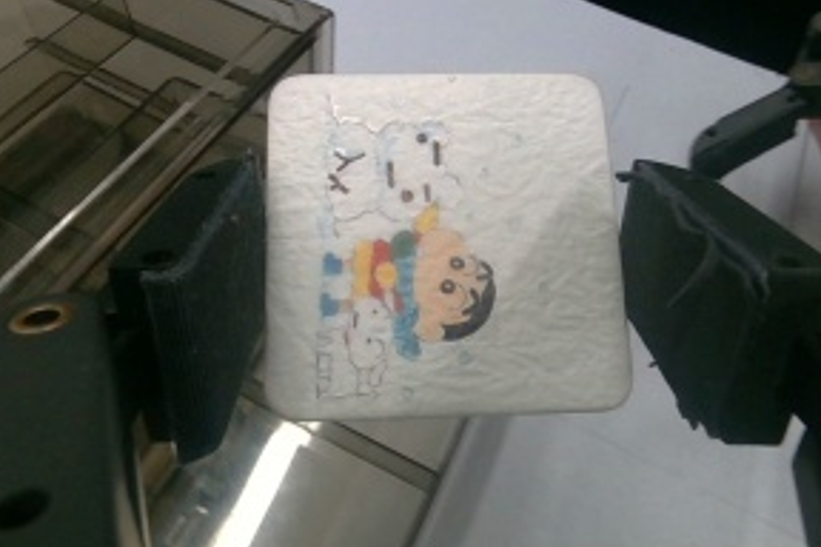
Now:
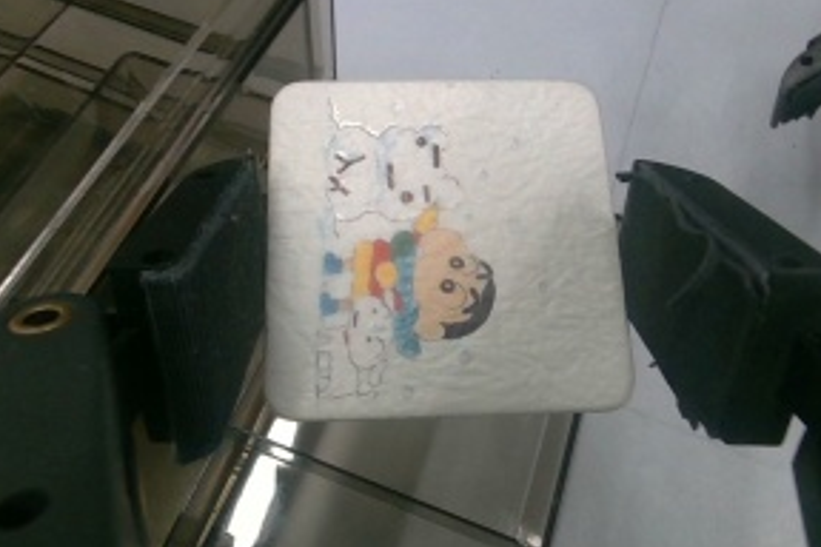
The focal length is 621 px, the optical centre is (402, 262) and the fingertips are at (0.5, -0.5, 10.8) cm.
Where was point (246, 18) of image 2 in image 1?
[264, 57]
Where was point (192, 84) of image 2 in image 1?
[214, 103]
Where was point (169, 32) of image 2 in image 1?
[207, 64]
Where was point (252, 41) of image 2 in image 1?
[265, 73]
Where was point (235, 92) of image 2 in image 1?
[244, 111]
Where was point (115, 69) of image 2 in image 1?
[159, 91]
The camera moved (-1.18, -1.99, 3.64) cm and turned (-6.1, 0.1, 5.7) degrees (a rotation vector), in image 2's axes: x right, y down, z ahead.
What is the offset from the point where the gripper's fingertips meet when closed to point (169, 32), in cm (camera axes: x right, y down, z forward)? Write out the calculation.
Match in image 1: (207, 64)
Lens distortion: small
With the camera's turn undone = (207, 64) rotated by (6.1, -0.1, -5.7) degrees = (175, 10)
Parallax in y = 10 - 32 = -22 px
Pixels from centre = 10 - 262 = -252 px
Depth = (focal length * move down - pixels from centre * move ahead) / parallax = (621 * (-1.99) - (-252) * 3.64) / (-22) = (-1235.79 - (-917.28)) / (-22) = -318.51 / (-22) = 14.5 cm
Right of the camera = (x - centre x) * depth / focal length = (169 - 402) * 14.5 / 621 = -5.4 cm
Down from the camera = (y - centre y) * depth / focal length = (32 - 262) * 14.5 / 621 = -5.4 cm
From the fingertips = (right, down, depth) - fingertips = (-5.4, -5.4, 14.5) - (0.5, -0.5, 10.8) = (-5.9, -4.9, 3.7) cm
Between the fingers? no
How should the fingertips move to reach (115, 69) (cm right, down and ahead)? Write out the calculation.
Match in image 1: (159, 91)
Lens distortion: small
With the camera's turn undone = (159, 91) rotated by (6.1, -0.1, -5.7) degrees = (130, 44)
Parallax in y = 44 - 69 = -25 px
Pixels from centre = 44 - 262 = -218 px
Depth = (focal length * move down - pixels from centre * move ahead) / parallax = (621 * (-1.99) - (-218) * 3.64) / (-25) = (-1235.79 - (-793.52)) / (-25) = -442.27 / (-25) = 17.7 cm
Right of the camera = (x - centre x) * depth / focal length = (115 - 402) * 17.7 / 621 = -8.2 cm
Down from the camera = (y - centre y) * depth / focal length = (69 - 262) * 17.7 / 621 = -5.5 cm
From the fingertips = (right, down, depth) - fingertips = (-8.2, -5.5, 17.7) - (0.5, -0.5, 10.8) = (-8.7, -5.0, 6.9) cm
Between the fingers? no
